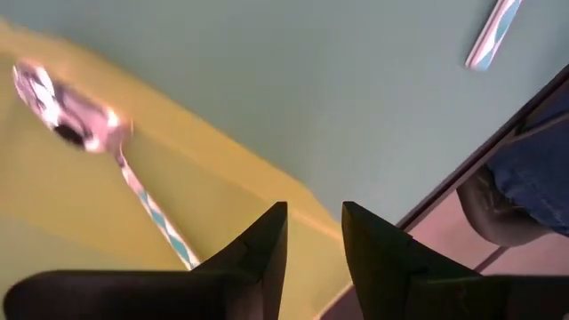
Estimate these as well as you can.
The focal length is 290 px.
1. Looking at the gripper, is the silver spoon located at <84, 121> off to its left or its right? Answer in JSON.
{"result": "left"}
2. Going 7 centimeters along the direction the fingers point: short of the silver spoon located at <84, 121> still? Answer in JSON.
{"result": false}
